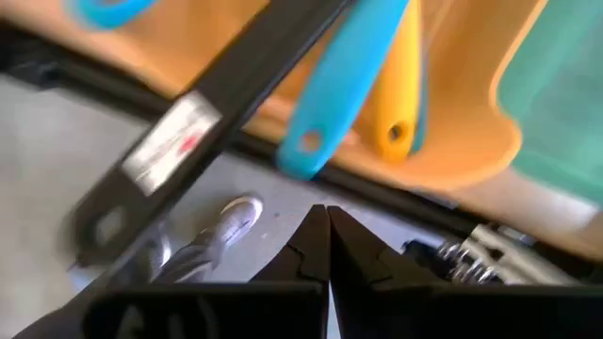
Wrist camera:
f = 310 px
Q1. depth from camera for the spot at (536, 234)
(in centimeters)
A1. About 21.5 centimetres

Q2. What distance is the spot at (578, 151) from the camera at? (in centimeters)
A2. About 18.9 centimetres

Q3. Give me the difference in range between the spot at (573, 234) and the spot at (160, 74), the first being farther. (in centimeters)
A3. About 4.6 centimetres

